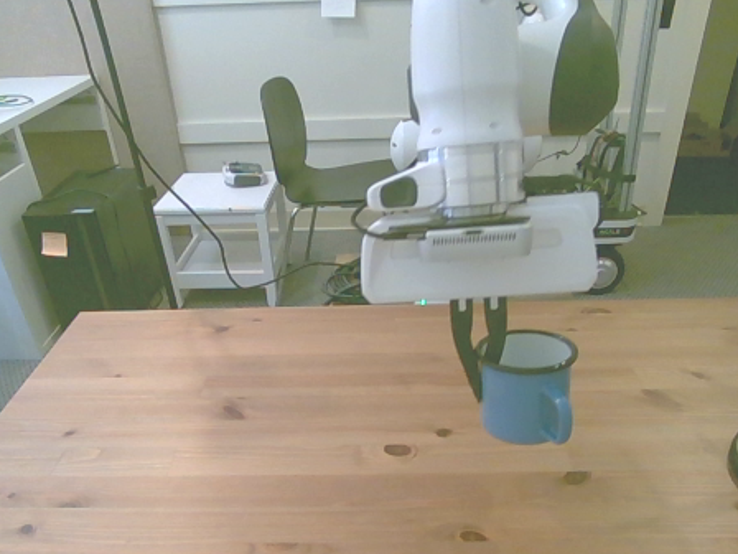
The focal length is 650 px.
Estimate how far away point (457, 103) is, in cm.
48.5
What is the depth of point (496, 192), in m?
0.502
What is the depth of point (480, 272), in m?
0.543
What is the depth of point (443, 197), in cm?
50.8
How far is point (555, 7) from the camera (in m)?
0.591
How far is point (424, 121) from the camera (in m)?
0.511
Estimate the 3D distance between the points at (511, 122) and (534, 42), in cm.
9.7
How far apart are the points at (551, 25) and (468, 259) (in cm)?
21.1
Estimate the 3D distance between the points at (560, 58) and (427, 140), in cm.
13.8
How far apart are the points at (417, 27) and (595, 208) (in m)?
0.200
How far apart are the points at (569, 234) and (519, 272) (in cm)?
4.9
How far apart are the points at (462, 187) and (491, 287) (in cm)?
9.2
